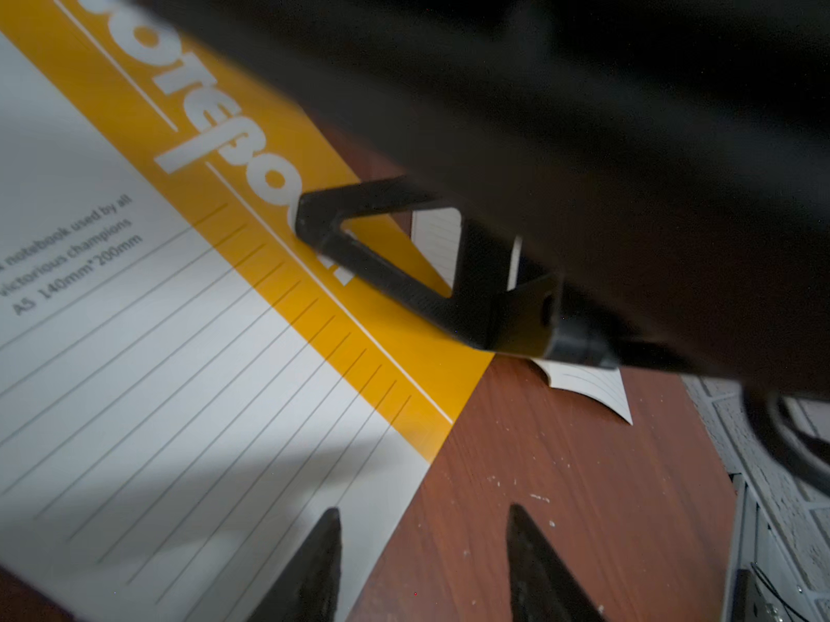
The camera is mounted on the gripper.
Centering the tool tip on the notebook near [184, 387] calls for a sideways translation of 8 centimeters left.
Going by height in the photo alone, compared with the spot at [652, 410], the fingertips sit lower.
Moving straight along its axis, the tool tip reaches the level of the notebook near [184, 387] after 3 centimeters.
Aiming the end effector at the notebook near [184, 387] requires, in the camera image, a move up.
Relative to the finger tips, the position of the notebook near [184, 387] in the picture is higher.
